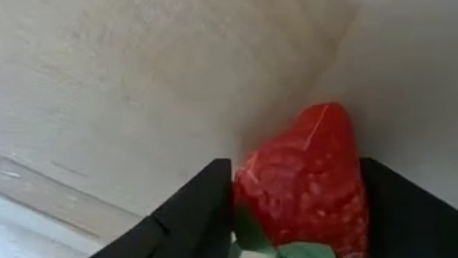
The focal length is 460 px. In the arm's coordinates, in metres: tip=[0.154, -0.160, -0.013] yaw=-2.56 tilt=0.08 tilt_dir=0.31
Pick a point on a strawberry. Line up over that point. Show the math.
Strawberry: pixel (299, 177)
Spot straight below the gripper: (301, 183)
Error right in the picture ≈ -0.001 m
Error up in the picture ≈ 0.011 m
Picture right, in the arm's axes = (cos(yaw), sin(yaw)) = (cos(-2.56), sin(-2.56)) = (-0.836, -0.549)
Picture up, in the arm's axes = (-sin(yaw), cos(yaw)) = (0.549, -0.836)
Move = error right × picture right + error up × picture up = -0.001 × (-0.836, -0.549) + 0.011 × (0.549, -0.836) = (0.007, -0.009) m
Goal = tip + move = (0.154, -0.160) + (0.007, -0.009) = (0.161, -0.169) m
Distance to move = √(0.007² + (-0.009)²) = 0.011 m
Already lined up (within 0.02 m)? 0.011 < 0.02, so yes
